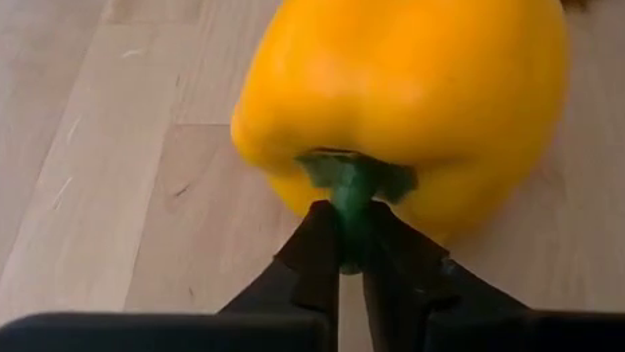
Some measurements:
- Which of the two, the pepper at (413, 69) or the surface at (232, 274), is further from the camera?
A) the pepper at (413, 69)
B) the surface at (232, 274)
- B) the surface at (232, 274)
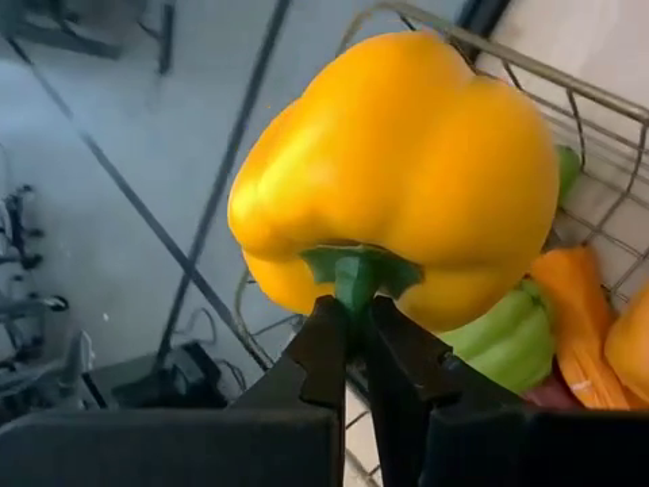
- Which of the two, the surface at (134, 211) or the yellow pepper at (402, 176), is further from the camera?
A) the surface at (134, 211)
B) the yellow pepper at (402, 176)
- A) the surface at (134, 211)
